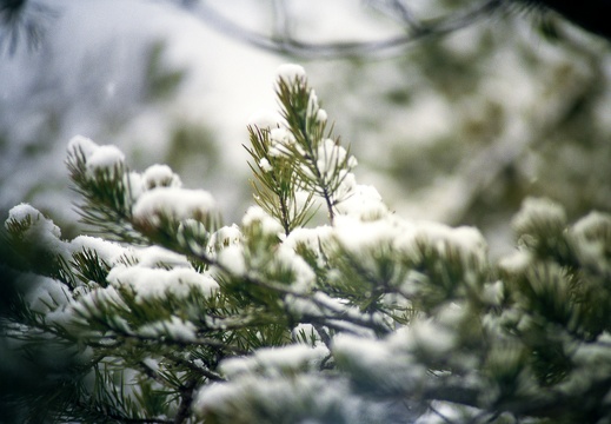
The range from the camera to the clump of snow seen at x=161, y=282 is 61.9 cm.
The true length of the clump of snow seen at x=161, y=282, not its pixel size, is 11.2 cm.
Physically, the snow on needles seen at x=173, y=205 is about 7.0 cm in length.
